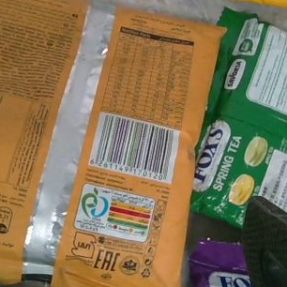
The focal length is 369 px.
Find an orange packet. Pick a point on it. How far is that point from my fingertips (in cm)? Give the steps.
Where the fingertips would meet: at (111, 217), depth ≈ 9.6 cm
Orange packet: at (136, 135), depth ≈ 19.7 cm
Forward = object depth - fingertip depth = 19.7 - 9.6 = 10.1 cm
Right of the fingertips ≈ 1.4 cm
Down from the fingertips ≈ -0.9 cm
Total distance = sqrt(forward^2 + right^2 + down^2) = sqrt(10.1^2 + 1.4^2 + (-0.9)^2) = 10.2 cm
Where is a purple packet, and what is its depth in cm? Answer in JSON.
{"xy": [220, 286], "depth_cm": 20.2}
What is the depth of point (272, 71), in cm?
22.5
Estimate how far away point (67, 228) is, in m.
0.184
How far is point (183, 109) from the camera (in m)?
0.204
